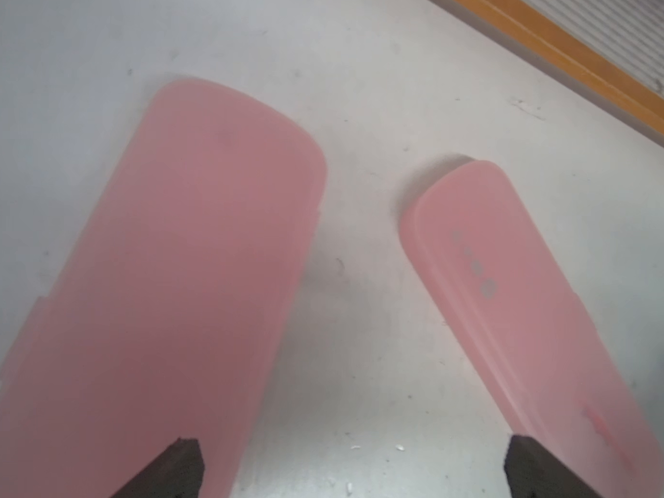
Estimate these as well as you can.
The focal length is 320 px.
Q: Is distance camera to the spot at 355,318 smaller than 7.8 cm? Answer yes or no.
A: no
